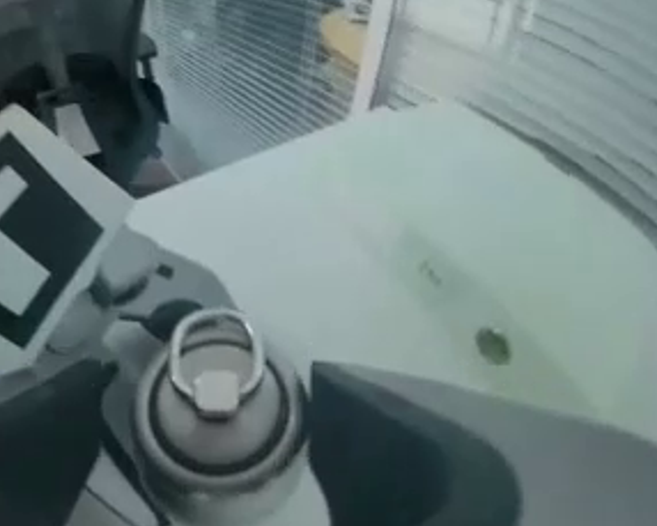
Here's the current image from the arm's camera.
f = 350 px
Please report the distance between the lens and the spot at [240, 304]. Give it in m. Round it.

0.27

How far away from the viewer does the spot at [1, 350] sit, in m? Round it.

0.07

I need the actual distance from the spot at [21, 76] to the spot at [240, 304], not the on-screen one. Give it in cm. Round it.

76

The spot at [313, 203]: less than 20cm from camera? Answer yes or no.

no

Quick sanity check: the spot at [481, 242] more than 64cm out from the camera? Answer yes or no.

no

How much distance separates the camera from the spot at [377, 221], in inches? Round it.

12

